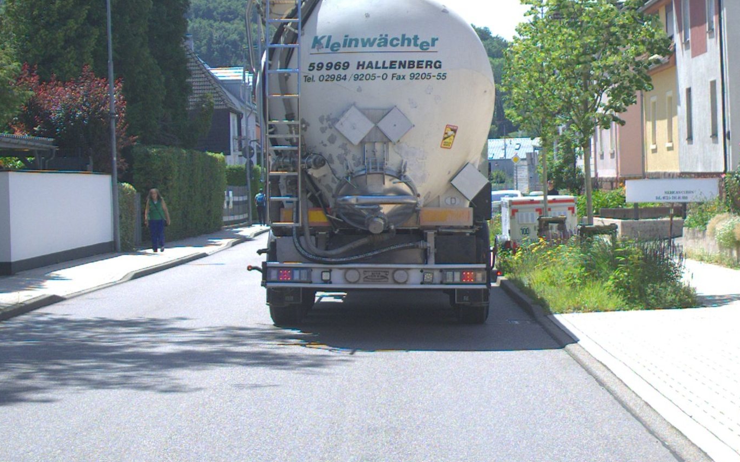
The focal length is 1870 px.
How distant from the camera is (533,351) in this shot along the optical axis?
1779cm

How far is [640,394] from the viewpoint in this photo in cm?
1384

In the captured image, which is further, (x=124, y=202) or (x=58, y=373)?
(x=124, y=202)

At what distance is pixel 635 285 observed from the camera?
22853 millimetres

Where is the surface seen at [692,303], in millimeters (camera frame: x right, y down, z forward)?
(3875, 873, 22341)

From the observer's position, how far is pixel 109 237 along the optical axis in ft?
138

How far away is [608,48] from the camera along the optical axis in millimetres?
23956

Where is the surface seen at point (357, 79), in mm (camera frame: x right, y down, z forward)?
(-126, -1507, 18696)

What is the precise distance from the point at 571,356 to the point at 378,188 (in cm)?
288

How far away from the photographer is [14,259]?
110ft

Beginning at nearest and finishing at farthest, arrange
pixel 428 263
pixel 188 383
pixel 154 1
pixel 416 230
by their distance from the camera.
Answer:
pixel 188 383
pixel 428 263
pixel 416 230
pixel 154 1

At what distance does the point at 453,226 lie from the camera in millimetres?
19401

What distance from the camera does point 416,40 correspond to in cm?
1871

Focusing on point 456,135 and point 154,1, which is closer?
point 456,135

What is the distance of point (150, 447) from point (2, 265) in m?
23.0

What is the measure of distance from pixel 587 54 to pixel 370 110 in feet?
21.2

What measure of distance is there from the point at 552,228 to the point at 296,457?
72.9 ft

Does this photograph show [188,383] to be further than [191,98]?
No

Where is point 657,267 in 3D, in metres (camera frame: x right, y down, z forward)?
(3.55, 0.45, 22.95)

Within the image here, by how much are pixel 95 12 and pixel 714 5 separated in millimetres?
17783

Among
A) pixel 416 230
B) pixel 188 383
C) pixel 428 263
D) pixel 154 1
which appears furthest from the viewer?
pixel 154 1

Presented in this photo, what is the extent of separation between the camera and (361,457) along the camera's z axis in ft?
35.5

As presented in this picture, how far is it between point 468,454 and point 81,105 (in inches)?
1383
